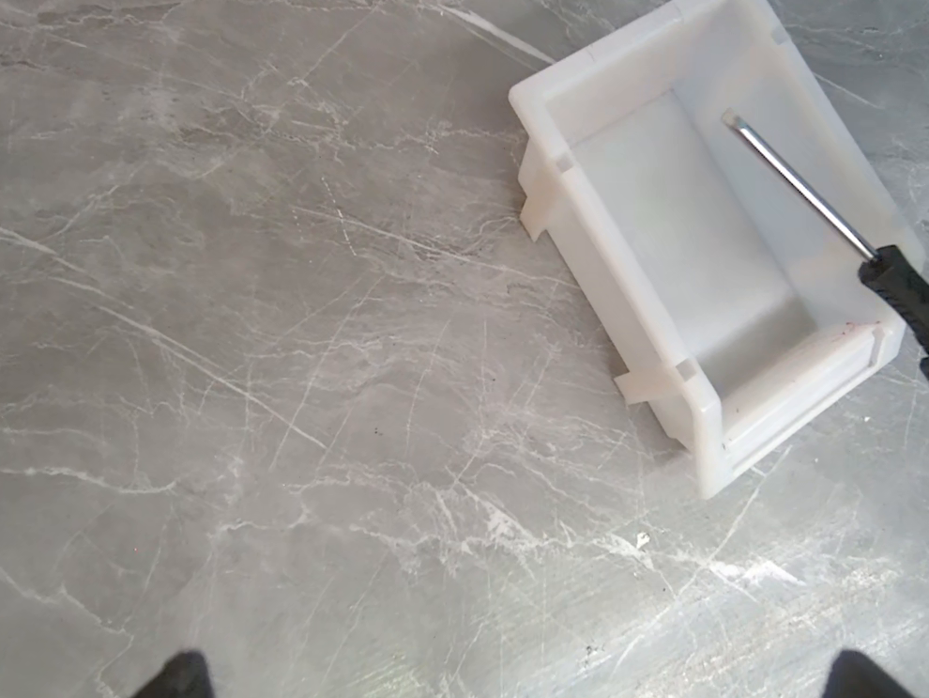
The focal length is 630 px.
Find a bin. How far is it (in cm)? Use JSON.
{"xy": [629, 44], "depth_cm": 25.8}
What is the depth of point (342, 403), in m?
0.295
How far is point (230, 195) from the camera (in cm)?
30.5
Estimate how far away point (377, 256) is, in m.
0.309
